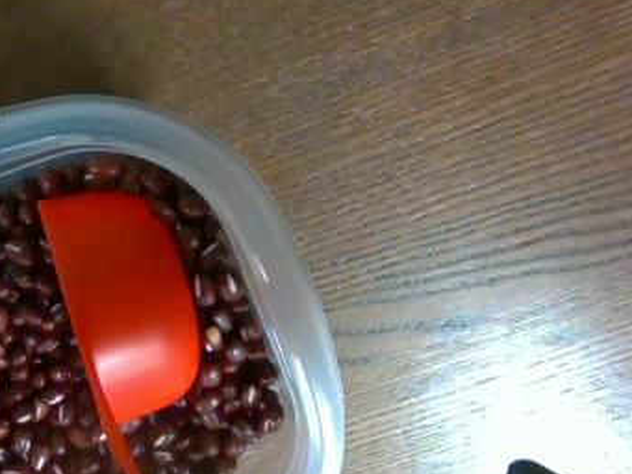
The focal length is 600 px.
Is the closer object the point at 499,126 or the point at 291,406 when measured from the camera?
the point at 291,406

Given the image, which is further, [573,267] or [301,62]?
[573,267]

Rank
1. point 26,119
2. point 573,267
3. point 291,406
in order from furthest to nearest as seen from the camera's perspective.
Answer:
point 573,267
point 291,406
point 26,119

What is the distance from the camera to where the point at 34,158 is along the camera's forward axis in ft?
0.375

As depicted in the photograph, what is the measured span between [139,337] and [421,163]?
10.7 centimetres

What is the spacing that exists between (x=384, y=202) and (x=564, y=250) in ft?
0.205

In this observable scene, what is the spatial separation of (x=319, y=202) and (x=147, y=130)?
0.293ft

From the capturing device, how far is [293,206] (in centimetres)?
19.4

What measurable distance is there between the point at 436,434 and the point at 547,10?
14.2 centimetres

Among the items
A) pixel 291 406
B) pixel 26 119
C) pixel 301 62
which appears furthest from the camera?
pixel 301 62

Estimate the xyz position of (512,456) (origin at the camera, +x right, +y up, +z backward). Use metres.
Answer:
(0.069, -0.079, -0.226)

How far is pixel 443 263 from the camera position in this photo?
0.206 metres

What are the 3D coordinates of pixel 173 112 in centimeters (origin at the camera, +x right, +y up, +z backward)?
(-4.4, 3.8, -18.1)

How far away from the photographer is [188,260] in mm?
145

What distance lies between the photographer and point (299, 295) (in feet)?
0.407

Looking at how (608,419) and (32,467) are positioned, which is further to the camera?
(608,419)

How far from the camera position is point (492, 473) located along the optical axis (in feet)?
0.741

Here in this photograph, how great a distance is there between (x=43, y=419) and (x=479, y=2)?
0.173 meters

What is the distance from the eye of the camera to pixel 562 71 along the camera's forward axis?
0.200m

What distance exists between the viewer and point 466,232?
0.205 m

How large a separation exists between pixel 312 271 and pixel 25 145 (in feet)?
0.360

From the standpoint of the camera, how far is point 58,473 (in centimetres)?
14.8

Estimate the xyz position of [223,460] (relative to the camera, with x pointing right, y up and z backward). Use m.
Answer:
(-0.025, -0.059, -0.155)
